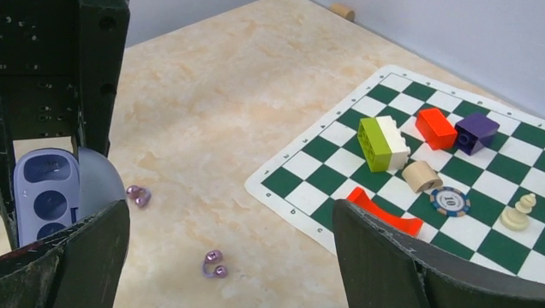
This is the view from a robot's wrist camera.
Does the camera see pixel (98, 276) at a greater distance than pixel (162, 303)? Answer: no
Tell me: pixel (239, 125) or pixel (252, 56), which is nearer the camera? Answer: pixel (239, 125)
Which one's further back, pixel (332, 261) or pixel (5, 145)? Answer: pixel (332, 261)
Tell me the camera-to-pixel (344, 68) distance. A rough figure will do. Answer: 618 millimetres
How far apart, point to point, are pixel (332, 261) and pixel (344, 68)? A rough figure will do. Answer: 349 millimetres
